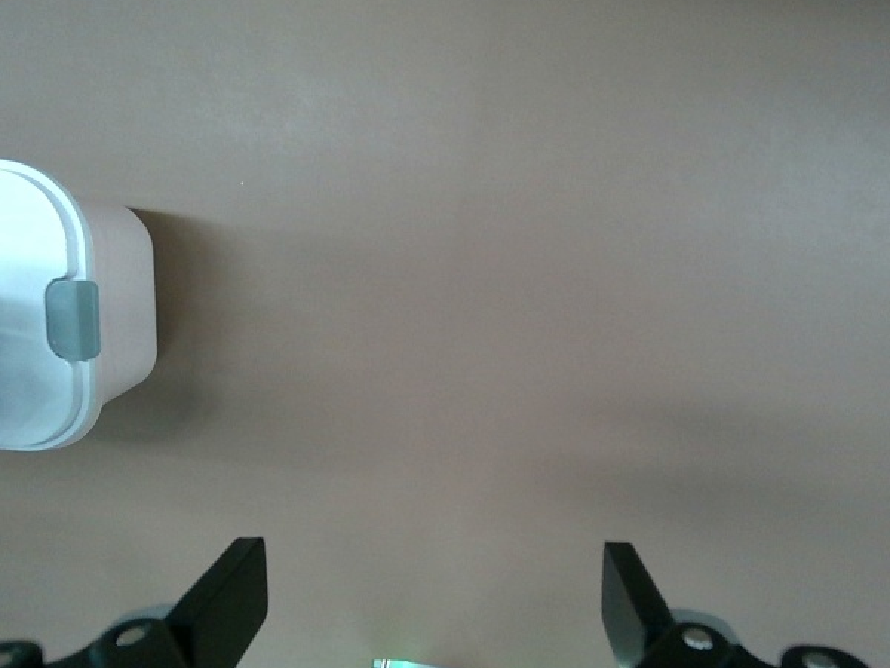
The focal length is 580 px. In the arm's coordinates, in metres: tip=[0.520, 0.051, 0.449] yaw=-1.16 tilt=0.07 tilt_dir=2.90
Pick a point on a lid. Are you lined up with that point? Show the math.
Lid: pixel (48, 287)
Where the gripper would land: (483, 330)
Error right in the picture ≈ -0.339 m
Error up in the picture ≈ 0.059 m
Picture right, in the arm's axes = (cos(yaw), sin(yaw)) = (cos(-1.16), sin(-1.16)) = (0.399, -0.917)
Picture up, in the arm's axes = (-sin(yaw), cos(yaw)) = (0.917, 0.399)
Move = error right × picture right + error up × picture up = -0.339 × (0.399, -0.917) + 0.059 × (0.917, 0.399) = (-0.081, 0.334) m
Goal = tip + move = (0.520, 0.051) + (-0.081, 0.334) = (0.439, 0.385) m
Length of the move = √((-0.081)² + 0.334²) = 0.344 m
Lined up (within 0.02 m)? 0.344 ≥ 0.02, so no
